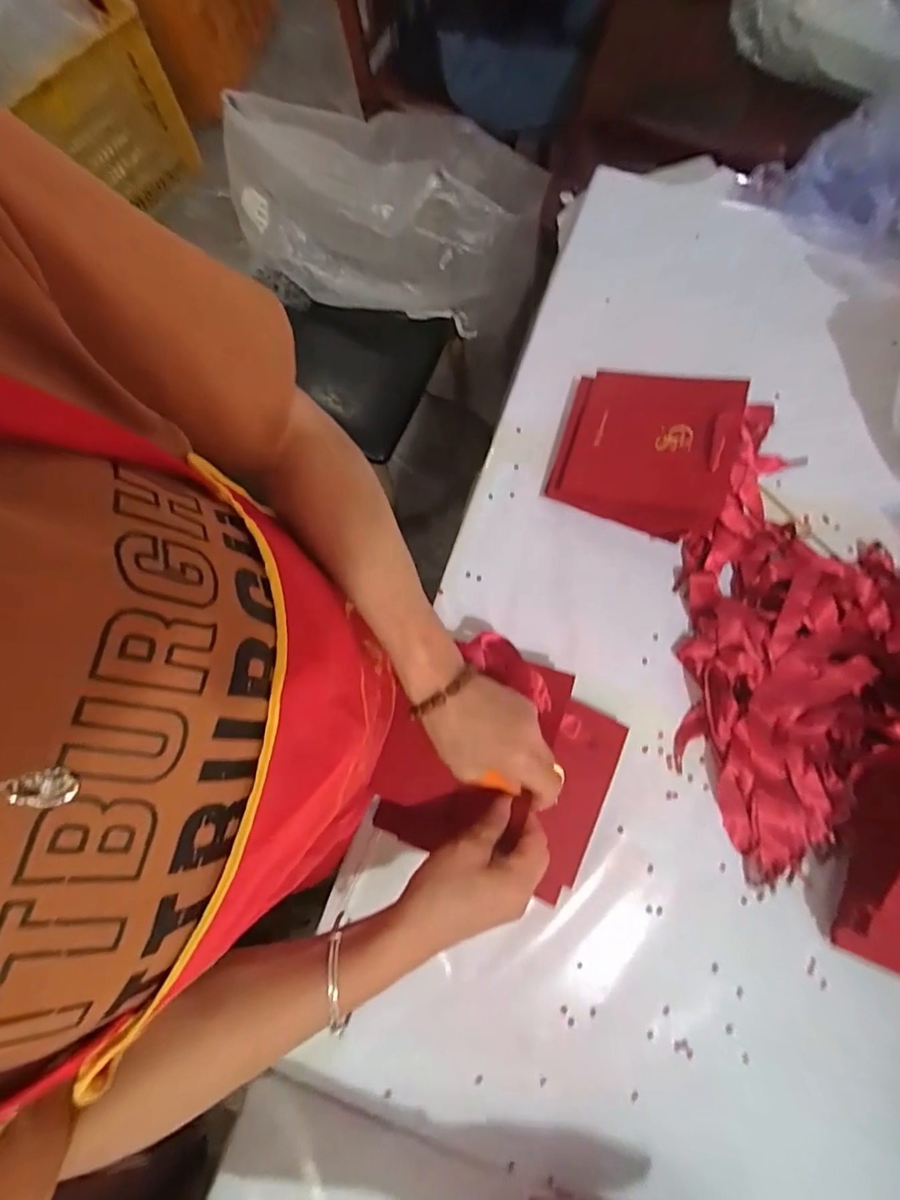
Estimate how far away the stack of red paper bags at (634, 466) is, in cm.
47.1
